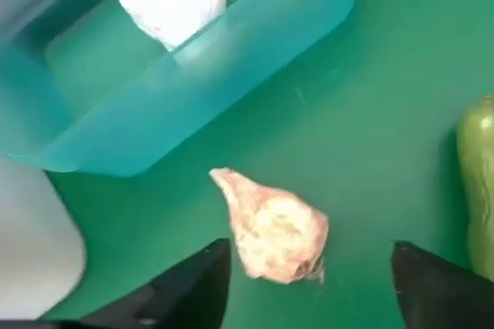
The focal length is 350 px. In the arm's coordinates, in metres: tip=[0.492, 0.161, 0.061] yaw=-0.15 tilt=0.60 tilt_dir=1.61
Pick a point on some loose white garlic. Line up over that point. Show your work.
Loose white garlic: at (273, 229)
Where the gripper would land: (306, 263)
Error right in the picture: about -0.013 m
Error up in the picture: about 0.013 m
Picture right, in the arm's axes = (cos(yaw), sin(yaw)) = (cos(-0.15), sin(-0.15)) = (0.989, -0.149)
Picture up, in the arm's axes = (-sin(yaw), cos(yaw)) = (0.149, 0.989)
Move = error right * picture right + error up * picture up = -0.013 * (0.989, -0.149) + 0.013 * (0.149, 0.989) = (-0.011, 0.015) m
Target = tip + move = (0.492, 0.161) + (-0.011, 0.015) = (0.481, 0.176) m
Length of the move = sqrt((-0.011)^2 + 0.015^2) = 0.019 m
Lined up already (within 0.02 m)? 0.019 < 0.02, so yes
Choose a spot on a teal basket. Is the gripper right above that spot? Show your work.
Teal basket: at (181, 97)
Where the gripper would land: (306, 263)
Error right in the picture: about -0.053 m
Error up in the picture: about 0.072 m
Picture right, in the arm's axes = (cos(yaw), sin(yaw)) = (cos(-0.15), sin(-0.15)) = (0.989, -0.149)
Picture up, in the arm's axes = (-sin(yaw), cos(yaw)) = (0.149, 0.989)
Move = error right * picture right + error up * picture up = -0.053 * (0.989, -0.149) + 0.072 * (0.149, 0.989) = (-0.042, 0.079) m
Target = tip + move = (0.492, 0.161) + (-0.042, 0.079) = (0.450, 0.240) m
Length of the move = sqrt((-0.042)^2 + 0.079^2) = 0.089 m
Lined up (within 0.02 m)? 0.089 >= 0.02, so no
